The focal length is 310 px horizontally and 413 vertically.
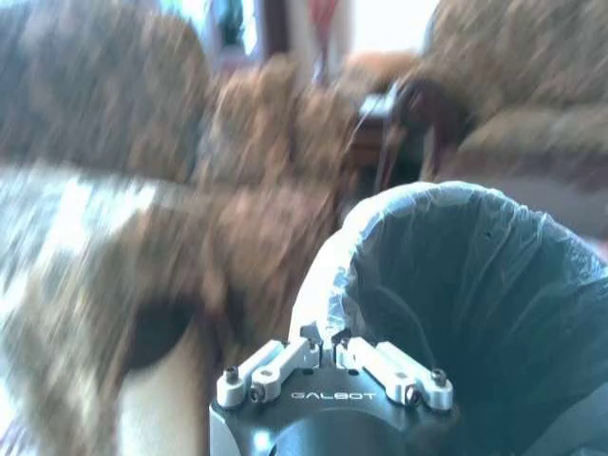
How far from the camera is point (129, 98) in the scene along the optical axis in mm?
904

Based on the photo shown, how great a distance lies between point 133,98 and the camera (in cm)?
90.8

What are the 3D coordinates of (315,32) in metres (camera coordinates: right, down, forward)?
(0.052, -1.093, 2.267)

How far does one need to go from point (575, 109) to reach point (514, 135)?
0.523 metres

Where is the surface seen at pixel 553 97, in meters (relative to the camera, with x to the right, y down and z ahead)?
(1.375, -0.562, 1.727)

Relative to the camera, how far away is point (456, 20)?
1859mm

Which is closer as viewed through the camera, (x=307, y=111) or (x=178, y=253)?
(x=178, y=253)

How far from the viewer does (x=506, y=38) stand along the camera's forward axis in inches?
69.73

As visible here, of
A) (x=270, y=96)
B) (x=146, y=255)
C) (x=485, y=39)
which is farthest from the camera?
(x=485, y=39)

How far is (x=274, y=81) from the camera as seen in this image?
1.166 m

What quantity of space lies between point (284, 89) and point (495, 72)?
1383mm

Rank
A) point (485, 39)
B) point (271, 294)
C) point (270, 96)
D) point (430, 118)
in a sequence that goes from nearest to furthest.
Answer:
1. point (271, 294)
2. point (270, 96)
3. point (430, 118)
4. point (485, 39)

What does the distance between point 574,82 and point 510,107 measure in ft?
1.033

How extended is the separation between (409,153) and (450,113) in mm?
252

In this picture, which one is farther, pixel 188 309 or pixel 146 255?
pixel 188 309

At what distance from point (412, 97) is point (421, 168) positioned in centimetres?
30.2

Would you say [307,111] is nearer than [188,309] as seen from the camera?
No

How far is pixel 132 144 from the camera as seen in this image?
91.4cm

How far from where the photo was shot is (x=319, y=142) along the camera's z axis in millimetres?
1197

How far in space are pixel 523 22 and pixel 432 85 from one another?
0.735 metres

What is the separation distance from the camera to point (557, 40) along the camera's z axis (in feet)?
5.552

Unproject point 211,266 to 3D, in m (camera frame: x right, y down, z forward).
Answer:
(-0.219, 0.060, 0.693)

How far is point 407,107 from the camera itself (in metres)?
1.569
